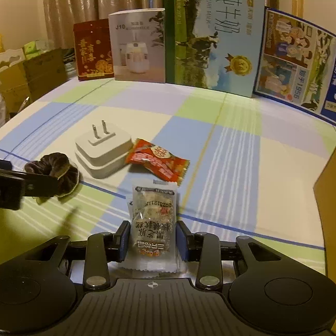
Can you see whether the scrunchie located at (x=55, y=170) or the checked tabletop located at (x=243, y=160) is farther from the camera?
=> the checked tabletop
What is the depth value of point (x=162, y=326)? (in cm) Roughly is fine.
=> 4 cm
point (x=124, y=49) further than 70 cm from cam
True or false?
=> false
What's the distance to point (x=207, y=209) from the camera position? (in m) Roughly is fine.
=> 0.18 m
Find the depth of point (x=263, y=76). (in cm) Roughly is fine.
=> 38 cm
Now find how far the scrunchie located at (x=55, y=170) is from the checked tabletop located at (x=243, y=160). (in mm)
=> 224 mm
